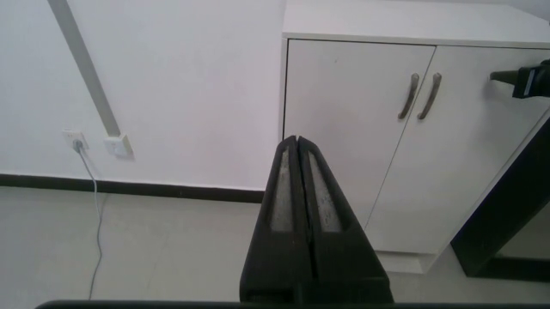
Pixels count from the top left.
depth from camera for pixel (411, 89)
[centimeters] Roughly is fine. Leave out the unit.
45
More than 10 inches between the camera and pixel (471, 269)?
Yes.
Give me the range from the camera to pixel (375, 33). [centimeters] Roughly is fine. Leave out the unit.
40
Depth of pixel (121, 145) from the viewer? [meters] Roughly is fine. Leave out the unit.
0.87
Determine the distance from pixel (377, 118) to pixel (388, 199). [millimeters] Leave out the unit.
227
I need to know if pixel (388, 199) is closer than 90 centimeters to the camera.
Yes.
